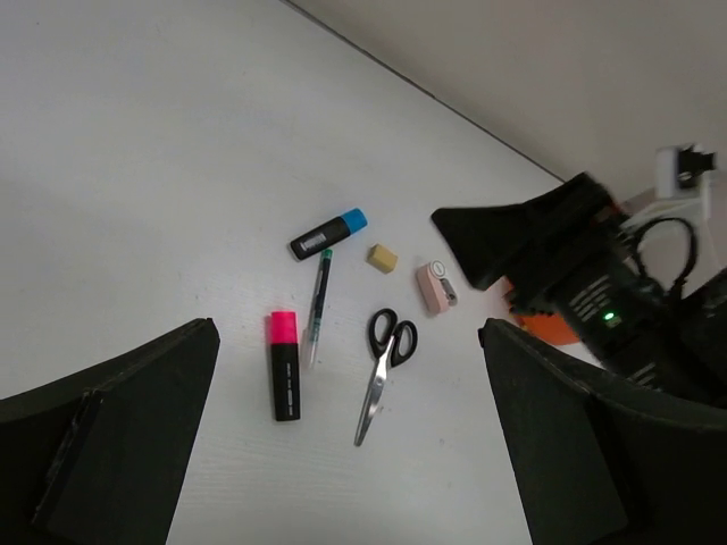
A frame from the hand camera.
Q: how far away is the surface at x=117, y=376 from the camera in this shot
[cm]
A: 9.3 cm or so.
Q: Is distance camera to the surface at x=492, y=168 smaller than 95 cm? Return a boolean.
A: true
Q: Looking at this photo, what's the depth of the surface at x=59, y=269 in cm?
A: 35.8 cm from the camera.
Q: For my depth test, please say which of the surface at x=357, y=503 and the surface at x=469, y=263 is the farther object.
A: The surface at x=357, y=503.
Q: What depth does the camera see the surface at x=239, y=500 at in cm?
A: About 37.4 cm from the camera.
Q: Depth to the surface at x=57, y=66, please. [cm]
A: It's 41.2 cm away.
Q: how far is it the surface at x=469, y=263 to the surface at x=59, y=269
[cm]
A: Around 32.6 cm, point to point.
